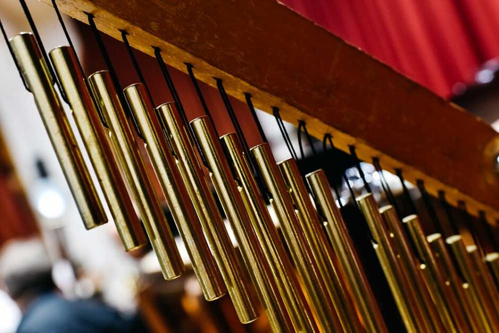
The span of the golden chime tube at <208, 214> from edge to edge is 0.010m.
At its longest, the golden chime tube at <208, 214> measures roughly 0.114m.
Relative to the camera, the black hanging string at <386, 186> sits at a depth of 0.569m.
